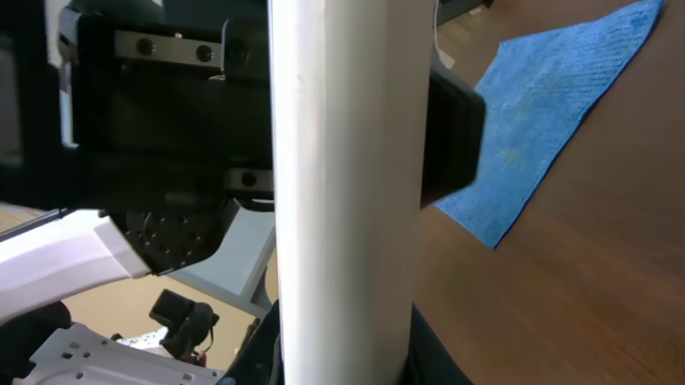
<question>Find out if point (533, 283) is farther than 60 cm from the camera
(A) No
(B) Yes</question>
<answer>(A) No</answer>
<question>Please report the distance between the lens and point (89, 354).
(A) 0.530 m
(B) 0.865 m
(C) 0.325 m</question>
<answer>(C) 0.325 m</answer>
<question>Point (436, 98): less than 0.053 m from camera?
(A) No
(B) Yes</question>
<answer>(A) No</answer>
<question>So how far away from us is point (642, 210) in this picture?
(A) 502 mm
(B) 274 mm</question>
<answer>(B) 274 mm</answer>
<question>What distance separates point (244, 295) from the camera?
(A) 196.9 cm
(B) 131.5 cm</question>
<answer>(B) 131.5 cm</answer>
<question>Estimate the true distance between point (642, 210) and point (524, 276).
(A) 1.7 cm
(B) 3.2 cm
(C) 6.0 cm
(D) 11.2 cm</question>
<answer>(D) 11.2 cm</answer>
